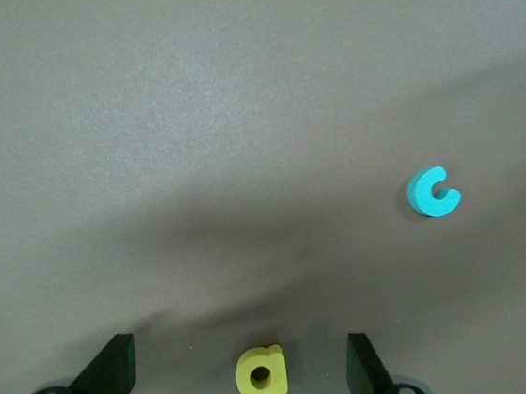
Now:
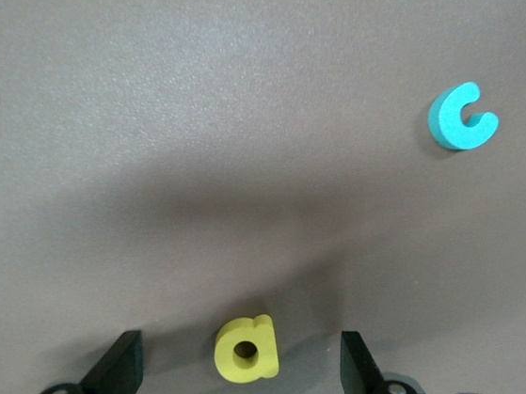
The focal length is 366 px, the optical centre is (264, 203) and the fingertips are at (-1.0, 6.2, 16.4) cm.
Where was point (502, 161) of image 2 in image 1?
[464, 225]
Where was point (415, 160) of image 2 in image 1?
[397, 223]
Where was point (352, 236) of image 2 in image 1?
[344, 270]
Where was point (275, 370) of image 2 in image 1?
[284, 391]
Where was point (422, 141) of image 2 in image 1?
[402, 209]
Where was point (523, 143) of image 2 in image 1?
[480, 212]
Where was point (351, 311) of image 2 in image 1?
[347, 330]
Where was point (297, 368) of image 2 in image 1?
[302, 389]
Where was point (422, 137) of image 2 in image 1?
[402, 206]
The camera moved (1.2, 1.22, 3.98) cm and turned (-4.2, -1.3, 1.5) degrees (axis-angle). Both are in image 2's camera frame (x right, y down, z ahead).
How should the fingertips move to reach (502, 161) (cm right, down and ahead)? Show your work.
Match in image 1: (464, 225)
Lens distortion: small
Without the rotation = (464, 225) rotated by (4.2, 1.3, -1.5) degrees = (475, 193)
Parallax in y = 193 - 161 = 32 px
Pixels from centre = 193 - 203 = -10 px
Depth = (focal length * move down - pixels from centre * move ahead) / parallax = (366 * 1.22 - (-10) * 3.98) / 32 = (446.52 - (-39.8)) / 32 = 486.32 / 32 = 15.2 cm
Right of the camera = (x - centre x) * depth / focal length = (502 - 264) * 15.2 / 366 = 9.9 cm
Down from the camera = (y - centre y) * depth / focal length = (161 - 203) * 15.2 / 366 = -1.7 cm
From the fingertips = (right, down, depth) - fingertips = (9.9, -1.7, 15.2) - (-1.0, 6.2, 16.4) = (10.9, -7.9, -1.2) cm
Is that point where the fingertips would close? no
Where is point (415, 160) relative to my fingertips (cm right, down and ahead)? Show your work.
Match in image 1: (397, 223)
Lens distortion: small
Without the rotation = (397, 223) rotated by (4.2, 1.3, -1.5) degrees = (406, 193)
Parallax in y = 193 - 160 = 33 px
Pixels from centre = 193 - 203 = -10 px
Depth = (focal length * move down - pixels from centre * move ahead) / parallax = (366 * 1.22 - (-10) * 3.98) / 33 = (446.52 - (-39.8)) / 33 = 486.32 / 33 = 14.7 cm
Right of the camera = (x - centre x) * depth / focal length = (415 - 264) * 14.7 / 366 = 6.1 cm
Down from the camera = (y - centre y) * depth / focal length = (160 - 203) * 14.7 / 366 = -1.7 cm
From the fingertips = (right, down, depth) - fingertips = (6.1, -1.7, 14.7) - (-1.0, 6.2, 16.4) = (7.1, -7.9, -1.7) cm
Is that point where the fingertips would close? no
